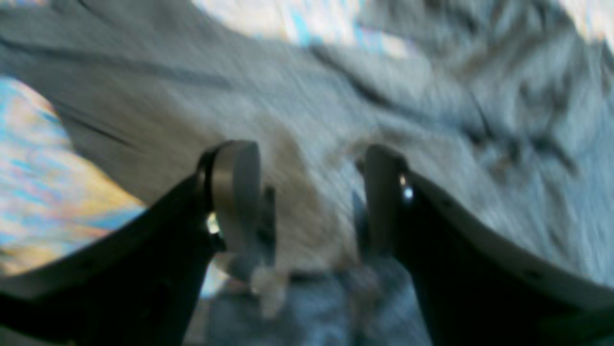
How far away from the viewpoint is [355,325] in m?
0.172

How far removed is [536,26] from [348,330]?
29.6 cm

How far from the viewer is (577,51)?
0.222 metres

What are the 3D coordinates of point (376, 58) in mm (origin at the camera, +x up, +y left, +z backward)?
(91, -54, -208)

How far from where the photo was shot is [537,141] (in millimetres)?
202

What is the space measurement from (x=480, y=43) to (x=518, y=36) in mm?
39

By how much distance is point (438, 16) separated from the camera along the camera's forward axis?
0.223 metres

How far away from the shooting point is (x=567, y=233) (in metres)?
0.187

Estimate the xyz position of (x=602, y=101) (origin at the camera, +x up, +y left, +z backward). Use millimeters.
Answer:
(59, -241, -211)

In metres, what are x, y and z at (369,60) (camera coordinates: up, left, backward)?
(0.089, -0.048, -0.208)

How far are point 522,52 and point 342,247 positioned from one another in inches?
8.77

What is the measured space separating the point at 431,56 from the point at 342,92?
81 mm

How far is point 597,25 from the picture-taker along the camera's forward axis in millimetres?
231

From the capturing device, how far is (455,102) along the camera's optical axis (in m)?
0.205

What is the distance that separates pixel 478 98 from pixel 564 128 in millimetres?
71

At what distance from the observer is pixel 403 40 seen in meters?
0.214

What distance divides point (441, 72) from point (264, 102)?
14.3 centimetres

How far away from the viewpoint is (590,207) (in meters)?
0.191
